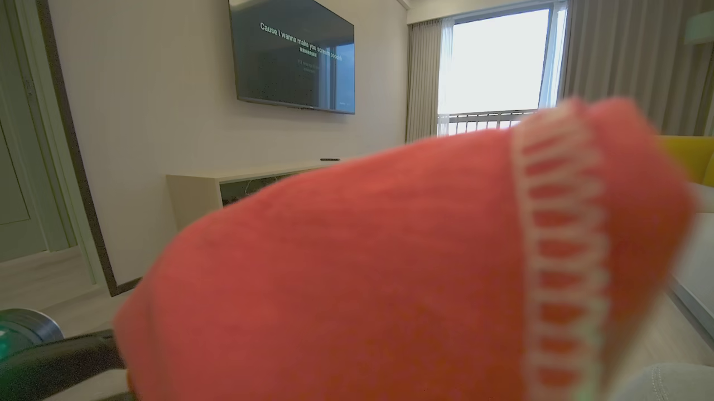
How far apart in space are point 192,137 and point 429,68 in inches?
113.37

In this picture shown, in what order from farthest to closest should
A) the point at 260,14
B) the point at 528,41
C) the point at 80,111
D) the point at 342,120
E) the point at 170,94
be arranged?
the point at 528,41
the point at 342,120
the point at 260,14
the point at 170,94
the point at 80,111

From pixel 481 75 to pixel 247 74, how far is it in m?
2.782

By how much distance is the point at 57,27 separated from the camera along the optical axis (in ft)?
2.878

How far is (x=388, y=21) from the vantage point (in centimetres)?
280.2

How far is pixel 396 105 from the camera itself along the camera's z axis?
3.234 metres

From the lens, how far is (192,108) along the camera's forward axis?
1328 millimetres

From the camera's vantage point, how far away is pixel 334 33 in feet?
6.559

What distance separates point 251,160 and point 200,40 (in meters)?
0.649

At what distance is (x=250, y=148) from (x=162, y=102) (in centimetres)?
49.9

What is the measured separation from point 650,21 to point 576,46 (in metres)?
0.595

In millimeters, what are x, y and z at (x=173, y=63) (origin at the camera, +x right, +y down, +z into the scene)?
(-825, -619, 1222)

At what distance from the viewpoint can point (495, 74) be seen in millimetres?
3122

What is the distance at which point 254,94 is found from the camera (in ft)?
4.936

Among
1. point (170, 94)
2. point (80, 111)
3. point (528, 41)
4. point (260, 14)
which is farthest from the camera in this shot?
point (528, 41)

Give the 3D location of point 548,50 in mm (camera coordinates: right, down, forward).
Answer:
(2000, -1556, 2807)

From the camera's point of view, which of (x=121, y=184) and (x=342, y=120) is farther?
(x=342, y=120)

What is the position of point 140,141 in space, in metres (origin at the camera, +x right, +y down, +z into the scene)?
(-0.934, -0.256, 1.174)

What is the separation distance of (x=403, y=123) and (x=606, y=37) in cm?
211.9

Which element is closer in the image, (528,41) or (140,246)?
(140,246)

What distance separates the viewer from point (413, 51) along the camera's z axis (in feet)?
10.965

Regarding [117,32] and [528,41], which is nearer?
[117,32]

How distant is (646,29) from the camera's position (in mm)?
2366
